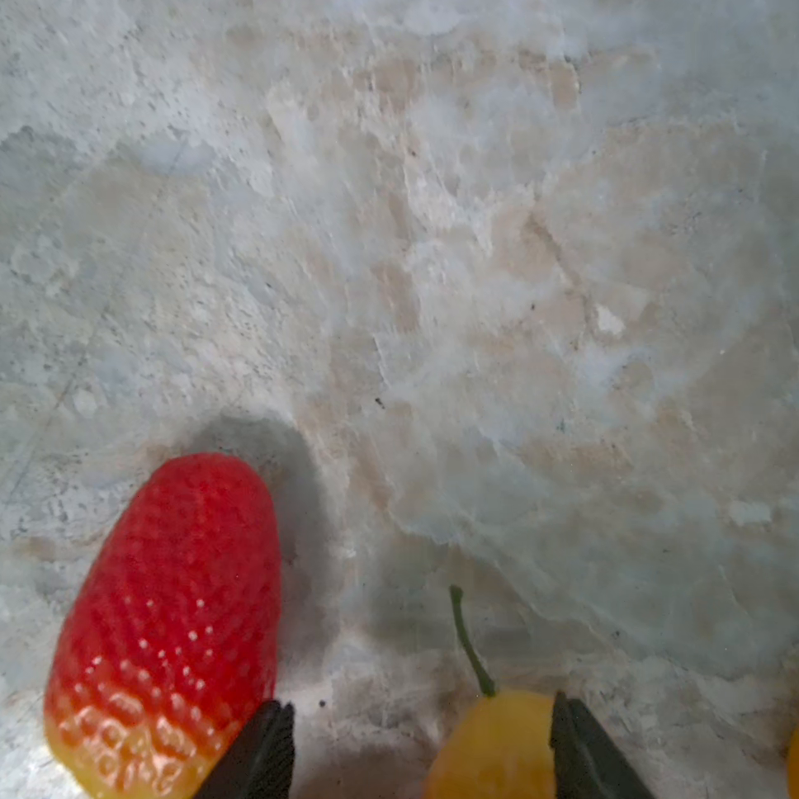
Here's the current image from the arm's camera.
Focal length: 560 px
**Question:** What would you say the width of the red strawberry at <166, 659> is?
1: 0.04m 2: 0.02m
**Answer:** 1

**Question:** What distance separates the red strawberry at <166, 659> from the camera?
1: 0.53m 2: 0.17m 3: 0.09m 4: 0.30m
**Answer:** 3

